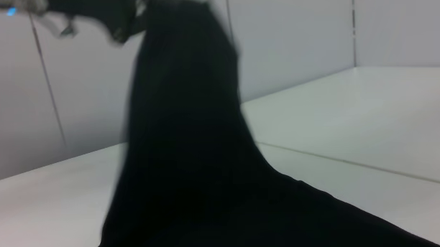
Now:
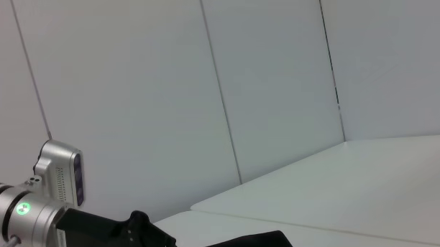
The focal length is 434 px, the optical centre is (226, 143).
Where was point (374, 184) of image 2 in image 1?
[381, 114]
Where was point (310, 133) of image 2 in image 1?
[319, 55]
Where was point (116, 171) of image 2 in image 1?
[107, 78]
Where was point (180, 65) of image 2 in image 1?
out of view
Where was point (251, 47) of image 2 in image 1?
out of view
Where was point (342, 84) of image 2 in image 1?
[360, 3]
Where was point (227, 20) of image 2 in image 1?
out of view
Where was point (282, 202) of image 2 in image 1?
[281, 125]
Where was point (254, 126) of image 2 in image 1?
[260, 42]
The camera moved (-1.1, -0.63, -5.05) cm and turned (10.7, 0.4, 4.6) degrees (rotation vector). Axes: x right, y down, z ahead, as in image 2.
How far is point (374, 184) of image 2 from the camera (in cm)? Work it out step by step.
In image 1: (381, 114)
Lens distortion: small
Without the rotation = (381, 114) rotated by (-10.7, -0.4, -4.6) degrees = (378, 183)
Shift in x = 378 - 374 = 4 px, too small to triangulate
Estimated depth ≈ 79.6 cm
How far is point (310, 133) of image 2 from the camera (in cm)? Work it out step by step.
In image 1: (319, 55)
Lens distortion: small
Without the rotation = (319, 55) rotated by (-10.7, -0.4, -4.6) degrees = (310, 130)
Shift in y = 130 - 133 = -3 px, too small to triangulate
Estimated depth ≈ 121.0 cm
